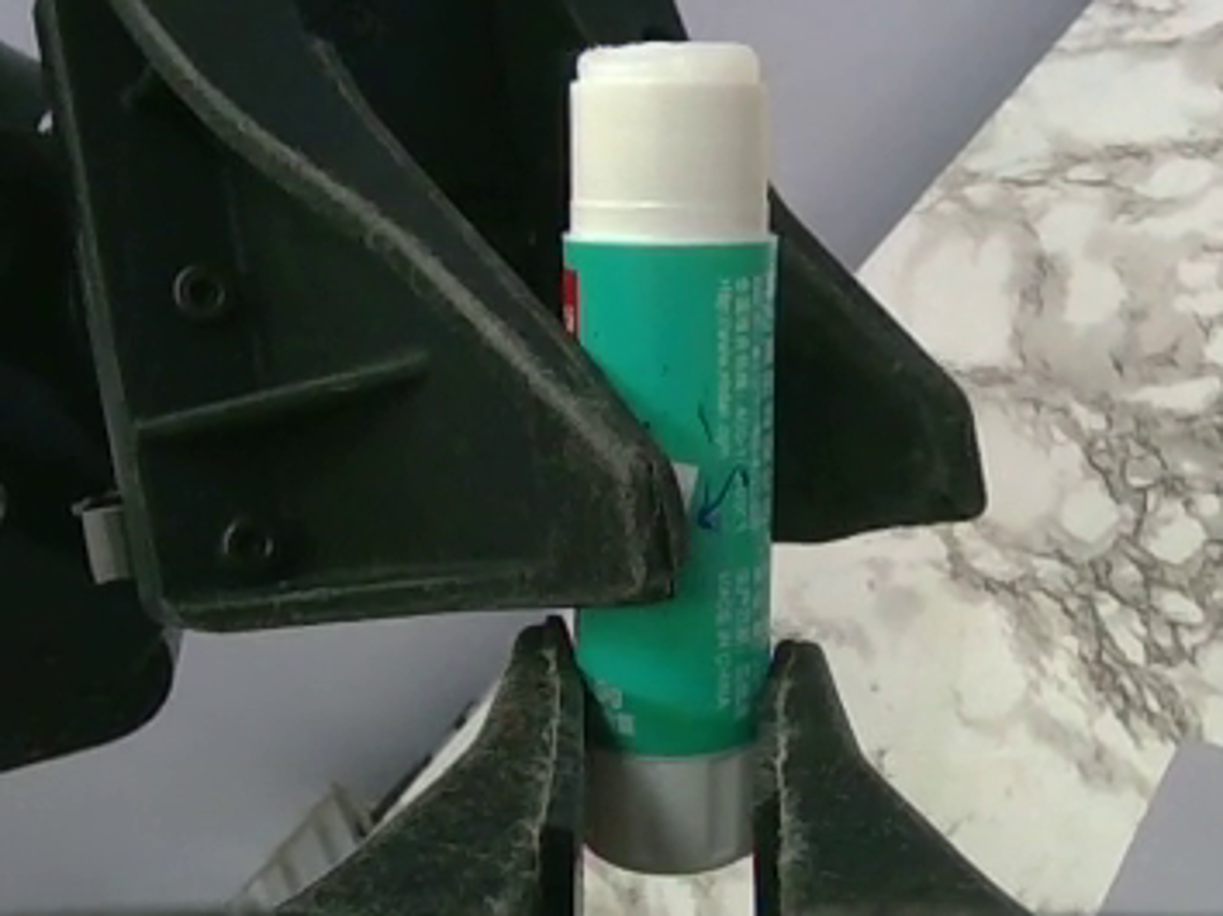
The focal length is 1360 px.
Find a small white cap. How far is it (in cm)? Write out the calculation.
Location: (665, 119)
Endpoints: (670, 43), (670, 240)
Span in pixels = 240 − 43 = 197 px
Real span ≈ 1.7 cm
Depth = focal length × real span ÷ span in pixels = 1360 × 1.7 ÷ 197 = 11.7 cm
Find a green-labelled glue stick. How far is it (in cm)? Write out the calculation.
Location: (665, 250)
Endpoints: (670, 46), (670, 872)
Span in pixels = 872 − 46 = 826 px
Real span ≈ 7.4 cm
Depth = focal length × real span ÷ span in pixels = 1360 × 7.4 ÷ 826 = 12.2 cm
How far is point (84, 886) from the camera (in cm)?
73.9
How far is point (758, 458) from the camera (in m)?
0.121
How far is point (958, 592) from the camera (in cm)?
58.4
